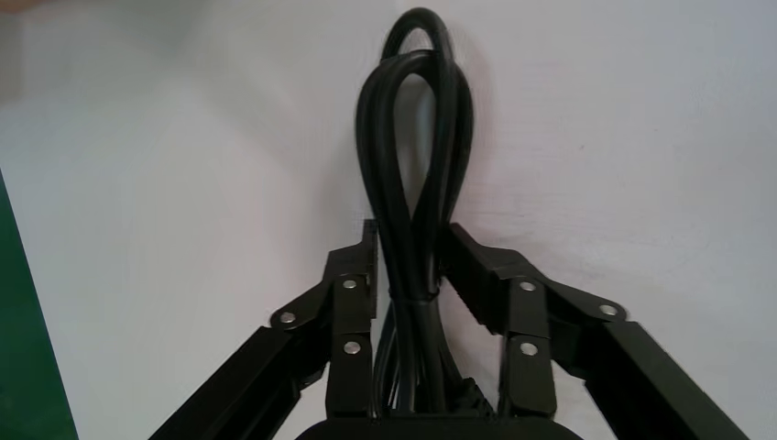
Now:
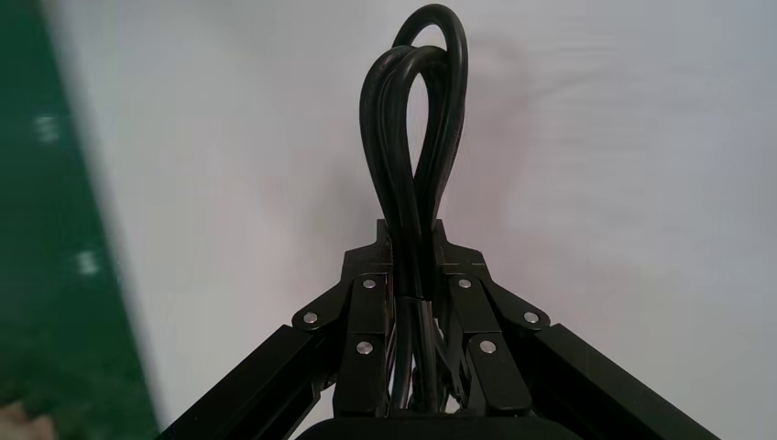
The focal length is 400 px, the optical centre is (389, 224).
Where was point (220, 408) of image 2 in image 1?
on the gripper
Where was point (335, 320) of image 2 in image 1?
on the gripper
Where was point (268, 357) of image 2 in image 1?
on the gripper
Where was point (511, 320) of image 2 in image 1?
on the gripper
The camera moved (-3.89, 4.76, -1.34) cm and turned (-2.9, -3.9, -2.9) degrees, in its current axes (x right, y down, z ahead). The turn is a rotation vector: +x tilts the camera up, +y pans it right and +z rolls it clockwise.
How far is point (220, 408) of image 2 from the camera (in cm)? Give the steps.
In image 1: it moves with the camera, so can't triangulate
Depth by eye ~ 7.9 cm
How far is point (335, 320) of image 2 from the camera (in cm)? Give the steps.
In image 1: it moves with the camera, so can't triangulate
Depth by eye ~ 10.7 cm
